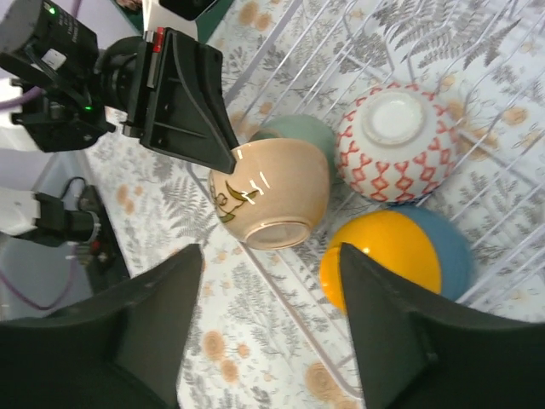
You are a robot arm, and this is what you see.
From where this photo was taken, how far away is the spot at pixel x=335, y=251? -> 28.9 cm
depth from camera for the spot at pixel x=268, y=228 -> 27.5 cm
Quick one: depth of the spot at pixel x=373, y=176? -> 29.5 cm
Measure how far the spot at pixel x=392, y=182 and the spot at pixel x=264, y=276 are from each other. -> 22.2 cm
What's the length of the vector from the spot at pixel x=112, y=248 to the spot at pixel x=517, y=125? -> 65.7 cm
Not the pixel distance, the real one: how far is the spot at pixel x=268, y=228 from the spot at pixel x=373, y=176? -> 10.4 cm
